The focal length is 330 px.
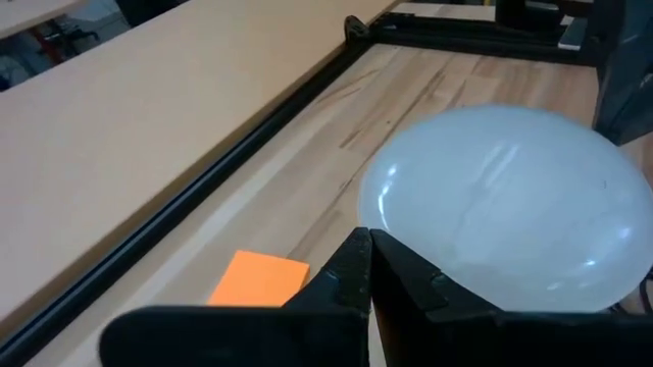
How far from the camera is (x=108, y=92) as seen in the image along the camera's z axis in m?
0.65

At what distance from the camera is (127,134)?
0.52 metres

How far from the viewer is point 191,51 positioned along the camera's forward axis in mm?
713

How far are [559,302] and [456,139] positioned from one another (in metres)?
0.07

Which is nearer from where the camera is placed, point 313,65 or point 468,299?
point 468,299

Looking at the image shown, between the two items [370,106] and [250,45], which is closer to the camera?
[370,106]

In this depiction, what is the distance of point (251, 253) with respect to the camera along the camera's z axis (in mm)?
310

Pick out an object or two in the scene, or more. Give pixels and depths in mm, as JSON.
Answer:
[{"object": "globe", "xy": [510, 220], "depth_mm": 114}]

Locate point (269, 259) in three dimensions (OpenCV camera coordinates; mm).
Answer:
(-54, 65, 301)

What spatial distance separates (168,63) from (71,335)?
57.4 centimetres

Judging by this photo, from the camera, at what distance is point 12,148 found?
0.55m

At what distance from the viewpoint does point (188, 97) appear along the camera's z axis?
564 millimetres

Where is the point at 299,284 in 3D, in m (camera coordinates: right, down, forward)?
(-0.025, 0.082, 0.278)

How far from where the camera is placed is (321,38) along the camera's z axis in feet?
2.06

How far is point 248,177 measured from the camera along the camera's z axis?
1.276ft

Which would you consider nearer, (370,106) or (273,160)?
(273,160)

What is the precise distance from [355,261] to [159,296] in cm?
28.4

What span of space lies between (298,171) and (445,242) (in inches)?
10.91
